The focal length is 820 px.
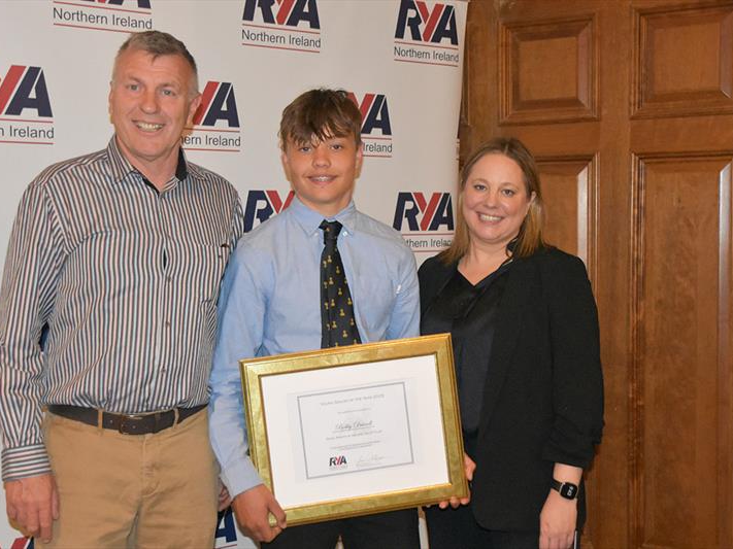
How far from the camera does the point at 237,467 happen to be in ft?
6.93

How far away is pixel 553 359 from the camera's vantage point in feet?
7.59

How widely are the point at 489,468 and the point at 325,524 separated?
0.48 metres

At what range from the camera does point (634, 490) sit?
3528 millimetres

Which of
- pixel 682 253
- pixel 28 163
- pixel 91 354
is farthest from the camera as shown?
pixel 682 253

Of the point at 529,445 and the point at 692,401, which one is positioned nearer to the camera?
the point at 529,445

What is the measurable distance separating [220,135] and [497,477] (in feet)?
5.58

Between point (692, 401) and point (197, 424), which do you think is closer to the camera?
point (197, 424)

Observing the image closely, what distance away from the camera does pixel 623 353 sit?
3.50 metres

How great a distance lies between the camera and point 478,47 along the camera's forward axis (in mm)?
3817

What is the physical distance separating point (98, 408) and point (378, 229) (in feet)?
3.03

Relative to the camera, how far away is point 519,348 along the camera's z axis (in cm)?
228

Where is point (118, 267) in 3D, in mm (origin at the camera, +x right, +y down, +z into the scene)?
(-639, -19, 2119)

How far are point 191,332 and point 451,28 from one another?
2165mm

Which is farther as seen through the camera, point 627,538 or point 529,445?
point 627,538

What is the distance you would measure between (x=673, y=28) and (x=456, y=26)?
0.93 m

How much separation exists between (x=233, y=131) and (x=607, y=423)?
6.53 feet

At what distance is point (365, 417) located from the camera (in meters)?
2.20

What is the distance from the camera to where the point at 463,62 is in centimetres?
382

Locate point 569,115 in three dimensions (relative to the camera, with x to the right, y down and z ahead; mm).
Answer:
(887, -694, 3595)

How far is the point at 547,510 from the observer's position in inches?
89.6

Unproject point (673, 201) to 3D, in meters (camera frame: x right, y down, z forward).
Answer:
(1.27, -0.30, 3.39)

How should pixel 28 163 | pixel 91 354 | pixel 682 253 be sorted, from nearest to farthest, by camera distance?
pixel 91 354 < pixel 28 163 < pixel 682 253
